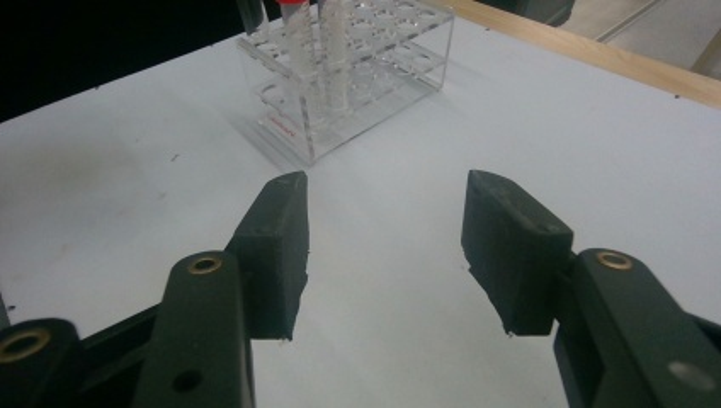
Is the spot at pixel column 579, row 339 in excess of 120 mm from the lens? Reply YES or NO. NO
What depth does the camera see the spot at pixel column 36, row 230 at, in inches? 9.9 in
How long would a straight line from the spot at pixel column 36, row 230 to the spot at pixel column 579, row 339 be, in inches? 12.6 in
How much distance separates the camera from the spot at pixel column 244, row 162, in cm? 28.9 cm
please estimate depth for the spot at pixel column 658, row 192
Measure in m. 0.260 m
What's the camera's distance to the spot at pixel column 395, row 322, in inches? 8.0 in
